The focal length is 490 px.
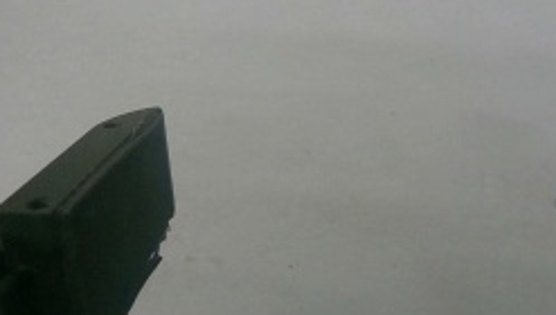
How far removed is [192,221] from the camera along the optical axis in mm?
149

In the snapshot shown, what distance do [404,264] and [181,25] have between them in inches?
4.66

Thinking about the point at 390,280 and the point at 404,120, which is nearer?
the point at 390,280

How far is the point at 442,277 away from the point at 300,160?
0.06 meters

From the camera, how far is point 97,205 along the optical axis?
0.07 m

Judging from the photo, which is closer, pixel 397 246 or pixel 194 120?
pixel 397 246

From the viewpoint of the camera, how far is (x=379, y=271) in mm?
137

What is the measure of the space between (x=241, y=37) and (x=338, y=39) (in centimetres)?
3.6

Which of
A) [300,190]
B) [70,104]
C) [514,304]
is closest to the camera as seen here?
[514,304]

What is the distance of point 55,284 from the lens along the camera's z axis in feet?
0.23

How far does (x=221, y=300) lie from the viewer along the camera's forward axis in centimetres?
13.8

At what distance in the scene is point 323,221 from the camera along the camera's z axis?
0.15 metres

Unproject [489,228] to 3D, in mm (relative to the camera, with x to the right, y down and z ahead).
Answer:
(62, 21, 139)

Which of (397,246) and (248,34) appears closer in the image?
(397,246)

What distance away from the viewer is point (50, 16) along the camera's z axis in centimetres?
19.4

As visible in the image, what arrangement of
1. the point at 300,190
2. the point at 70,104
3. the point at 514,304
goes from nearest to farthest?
the point at 514,304
the point at 300,190
the point at 70,104

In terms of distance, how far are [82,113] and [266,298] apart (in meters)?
0.09

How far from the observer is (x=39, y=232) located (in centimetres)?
6.8

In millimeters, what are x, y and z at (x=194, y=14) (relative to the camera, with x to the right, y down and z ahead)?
(-31, -55, 189)

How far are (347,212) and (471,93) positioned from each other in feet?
0.20

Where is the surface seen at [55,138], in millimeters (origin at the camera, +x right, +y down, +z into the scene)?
(-72, -6, 167)

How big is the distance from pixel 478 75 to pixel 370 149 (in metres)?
0.05

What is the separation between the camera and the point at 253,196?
0.15 m
